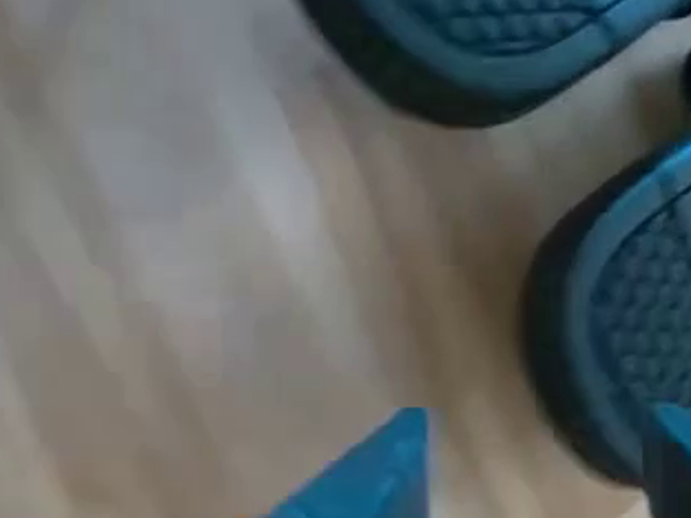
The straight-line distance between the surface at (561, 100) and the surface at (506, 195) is 0.041 m.
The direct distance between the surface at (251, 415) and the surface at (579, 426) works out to 0.087 m.
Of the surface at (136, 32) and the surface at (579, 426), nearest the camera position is the surface at (579, 426).
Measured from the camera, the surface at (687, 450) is 0.080 m away.
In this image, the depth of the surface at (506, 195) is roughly 0.228 m.
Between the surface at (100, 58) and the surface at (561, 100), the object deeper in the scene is the surface at (561, 100).
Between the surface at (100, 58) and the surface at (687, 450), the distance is 0.172 m.
